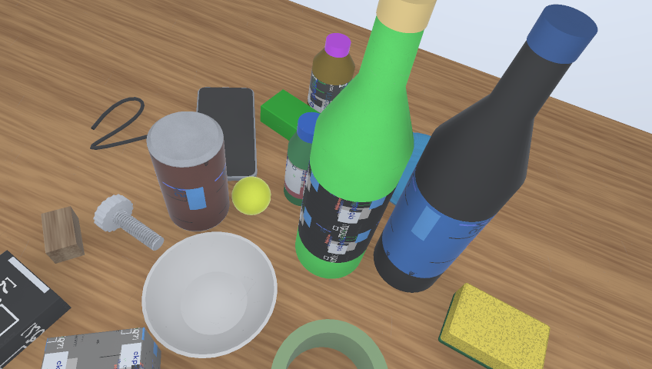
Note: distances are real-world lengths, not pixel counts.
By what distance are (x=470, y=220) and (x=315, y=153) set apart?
0.131m

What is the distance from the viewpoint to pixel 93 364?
0.300 metres

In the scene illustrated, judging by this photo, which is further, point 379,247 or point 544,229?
point 544,229

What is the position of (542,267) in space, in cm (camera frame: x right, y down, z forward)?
(25.2, 9.7, 48.7)

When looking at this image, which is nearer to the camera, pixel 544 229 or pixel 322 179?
pixel 322 179

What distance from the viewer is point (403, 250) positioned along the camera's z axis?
1.284 ft

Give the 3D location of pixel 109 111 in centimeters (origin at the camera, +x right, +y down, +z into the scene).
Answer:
(-27.4, -9.3, 52.8)

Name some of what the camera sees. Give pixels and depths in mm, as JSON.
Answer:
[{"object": "sponge", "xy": [493, 331], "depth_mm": 399}, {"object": "can", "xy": [191, 168], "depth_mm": 361}, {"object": "block", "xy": [62, 234], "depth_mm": 405}]

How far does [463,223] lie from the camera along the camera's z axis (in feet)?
1.072

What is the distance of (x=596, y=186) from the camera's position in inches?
22.63

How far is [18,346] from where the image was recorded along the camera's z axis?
1.168ft

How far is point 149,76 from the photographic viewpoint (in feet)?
1.896

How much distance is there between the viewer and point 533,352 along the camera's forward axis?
0.393 metres

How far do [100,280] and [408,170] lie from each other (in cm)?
37.0

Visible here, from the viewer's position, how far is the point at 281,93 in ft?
1.806

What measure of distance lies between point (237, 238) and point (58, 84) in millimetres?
346

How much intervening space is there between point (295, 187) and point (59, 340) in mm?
251

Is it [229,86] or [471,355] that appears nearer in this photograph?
[471,355]
